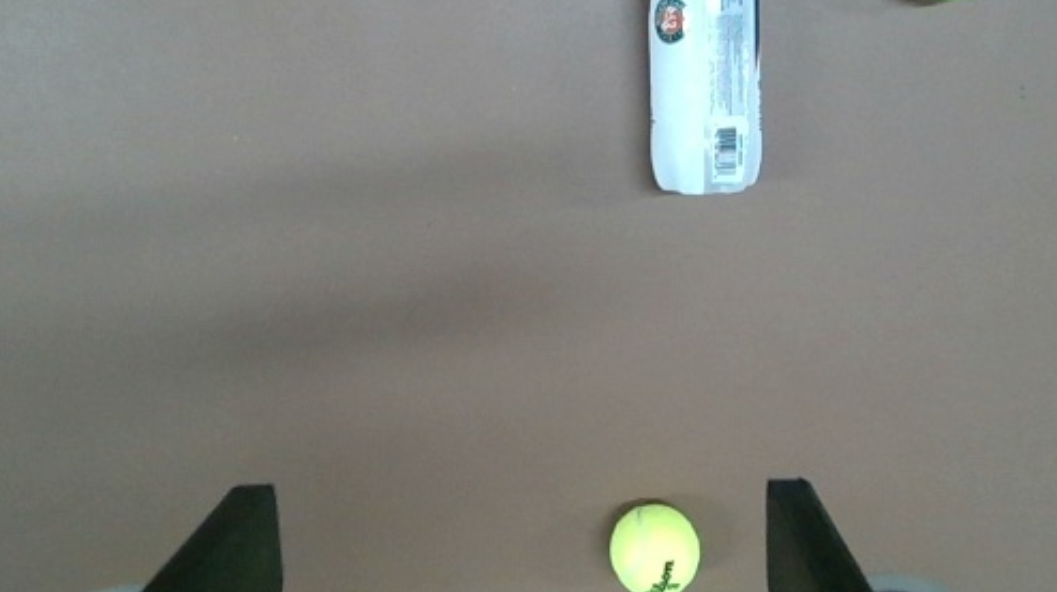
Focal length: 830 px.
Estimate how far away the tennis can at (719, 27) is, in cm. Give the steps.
True span ≈ 7.1 cm
Endpoints: (648, 28), (758, 27)
Apparent span = √((758 − 648)² + (28 − 27)²) = 110 px
Depth = focal length × true span / apparent span = 830 × 7.1 / 110 = 53.6 cm
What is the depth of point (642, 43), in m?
0.596
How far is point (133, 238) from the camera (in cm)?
61.8
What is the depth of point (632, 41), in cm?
59.6
